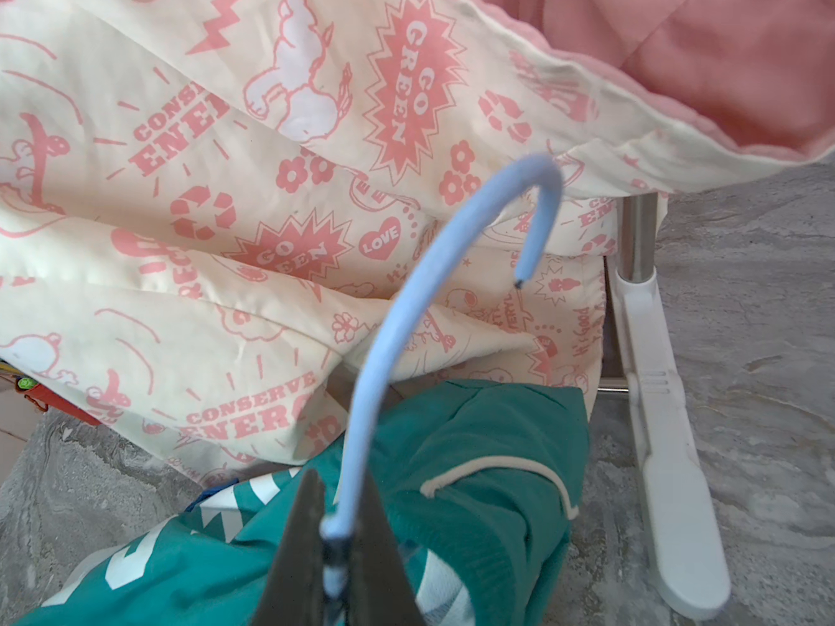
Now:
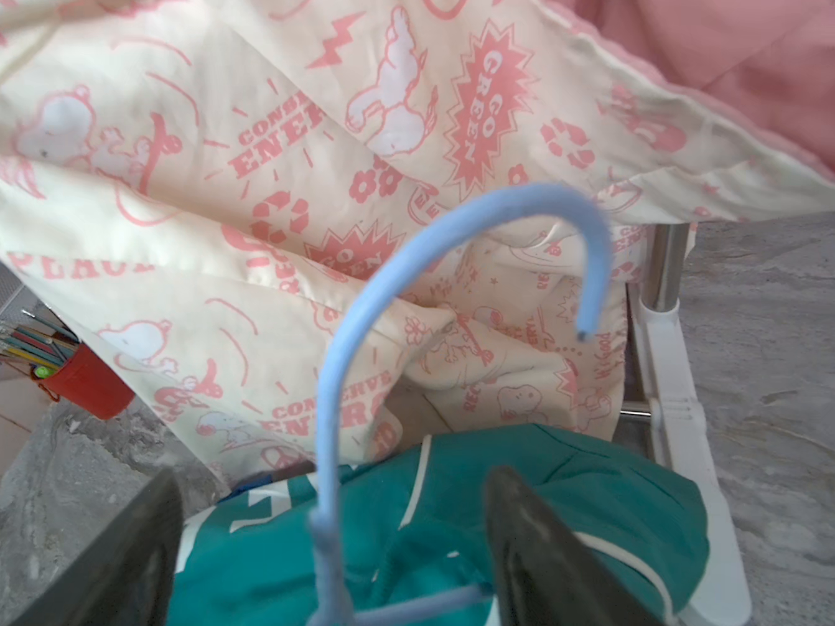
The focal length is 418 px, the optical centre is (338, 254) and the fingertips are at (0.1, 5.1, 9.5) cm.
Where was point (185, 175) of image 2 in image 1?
[83, 177]
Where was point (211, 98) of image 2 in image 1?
[90, 93]
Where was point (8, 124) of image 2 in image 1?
out of view
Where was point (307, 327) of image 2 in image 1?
[214, 332]
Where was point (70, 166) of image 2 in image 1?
out of view
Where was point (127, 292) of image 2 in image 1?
[8, 306]
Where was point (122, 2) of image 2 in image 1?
out of view
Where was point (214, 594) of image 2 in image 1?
[173, 593]
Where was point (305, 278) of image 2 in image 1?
[209, 281]
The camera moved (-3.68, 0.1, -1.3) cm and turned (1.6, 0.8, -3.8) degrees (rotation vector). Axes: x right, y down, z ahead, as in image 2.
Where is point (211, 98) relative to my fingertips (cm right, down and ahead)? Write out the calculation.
In image 1: (90, 93)
Lens distortion: small
With the camera's turn undone = (90, 93) rotated by (-1.6, -0.8, 3.8) degrees = (96, 89)
Disparity in x = 96 − 211 = -115 px
Pixels from centre = 96 − 338 = -242 px
Depth = (focal length × move right − pixels from centre × move ahead) / disparity = (418 × (-3.68) − (-242) × (-1.3)) / (-115) = (-1538.24 − 314.6) / (-115) = -1852.84 / (-115) = 16.1 cm
Right of the camera ≈ -4.9 cm
Down from the camera ≈ -5.6 cm
From the fingertips = (right, down, depth) − fingertips = (-4.9, -5.6, 16.1) − (0.1, 5.1, 9.5) = (-5.0, -10.7, 6.6) cm
Between the fingers? no
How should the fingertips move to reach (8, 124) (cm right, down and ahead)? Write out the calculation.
In image 1: out of view, so can't triangulate
Depth ≈ 13.5 cm
Right of the camera ≈ -10.7 cm
Down from the camera ≈ -3.9 cm
From the fingertips = (right, down, depth) − fingertips = (-10.7, -3.9, 13.5) − (0.1, 5.1, 9.5) = (-10.8, -9.0, 4.0) cm
Between the fingers? no
